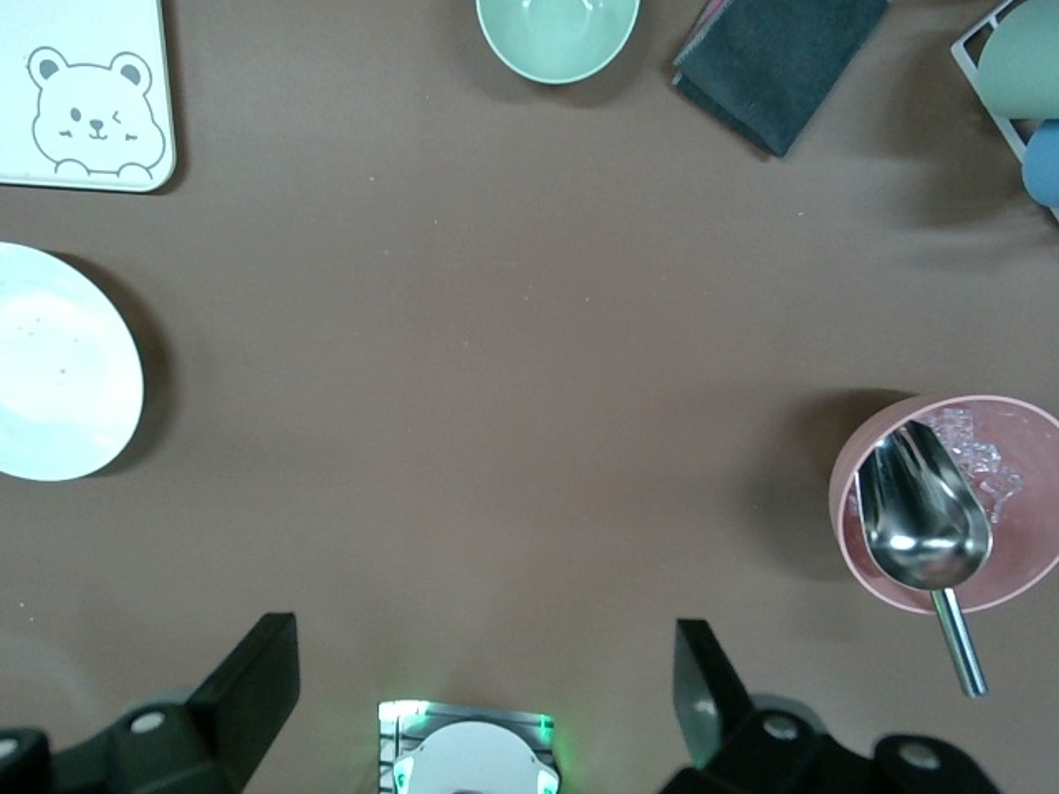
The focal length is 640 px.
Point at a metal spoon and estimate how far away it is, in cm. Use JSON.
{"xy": [929, 533], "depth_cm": 54.9}
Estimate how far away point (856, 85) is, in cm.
52.3
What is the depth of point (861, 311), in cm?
57.4
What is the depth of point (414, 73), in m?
0.53
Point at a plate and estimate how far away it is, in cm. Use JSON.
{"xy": [71, 384], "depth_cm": 61.6}
